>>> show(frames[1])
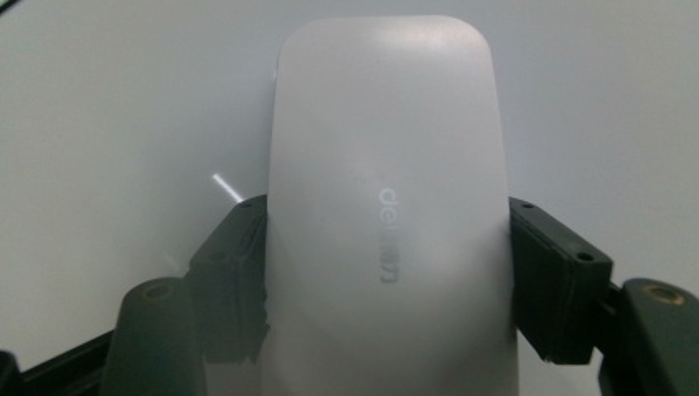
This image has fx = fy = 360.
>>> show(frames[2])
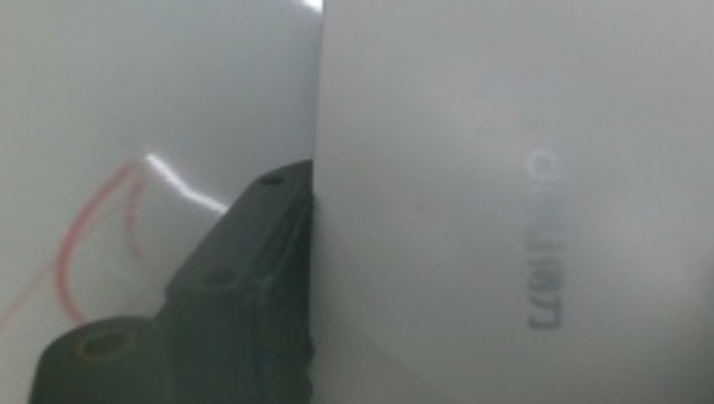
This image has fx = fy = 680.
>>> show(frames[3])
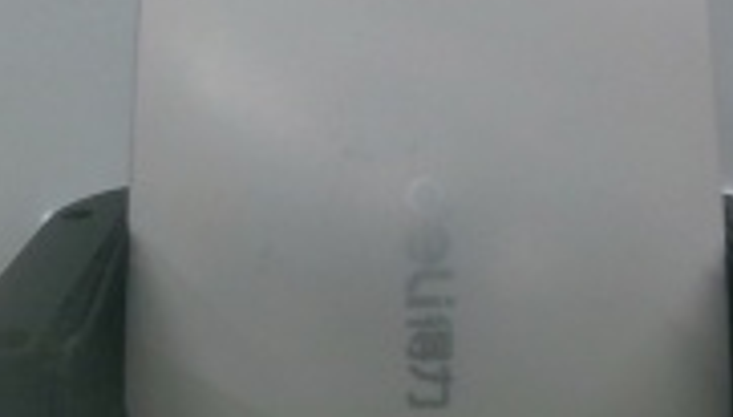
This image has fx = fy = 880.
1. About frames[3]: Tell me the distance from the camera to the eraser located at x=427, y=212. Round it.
About 0.09m
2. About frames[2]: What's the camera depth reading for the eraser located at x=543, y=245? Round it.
About 0.08m
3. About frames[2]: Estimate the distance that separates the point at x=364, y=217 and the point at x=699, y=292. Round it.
About 0.04m
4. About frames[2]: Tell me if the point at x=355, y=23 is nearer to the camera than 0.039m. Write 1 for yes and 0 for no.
0
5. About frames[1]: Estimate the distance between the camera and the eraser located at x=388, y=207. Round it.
About 0.09m
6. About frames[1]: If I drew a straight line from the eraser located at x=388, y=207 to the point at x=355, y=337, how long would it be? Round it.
About 0.03m
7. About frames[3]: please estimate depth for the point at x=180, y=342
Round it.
About 0.08m
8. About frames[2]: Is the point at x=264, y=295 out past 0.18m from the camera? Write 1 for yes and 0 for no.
0
